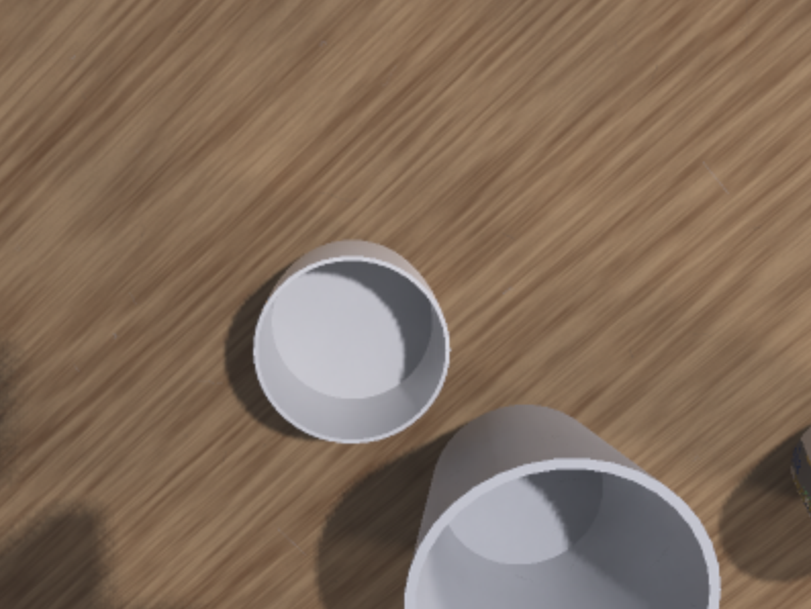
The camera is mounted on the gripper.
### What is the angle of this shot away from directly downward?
about 15 deg

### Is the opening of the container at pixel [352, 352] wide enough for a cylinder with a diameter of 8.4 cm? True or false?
false

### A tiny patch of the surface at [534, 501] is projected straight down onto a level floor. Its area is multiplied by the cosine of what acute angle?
about 0 deg

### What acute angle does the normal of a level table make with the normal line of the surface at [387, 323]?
about 0 deg

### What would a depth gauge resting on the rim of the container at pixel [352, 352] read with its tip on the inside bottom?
about 3.1 cm

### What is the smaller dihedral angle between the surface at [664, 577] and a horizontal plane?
about 80 deg

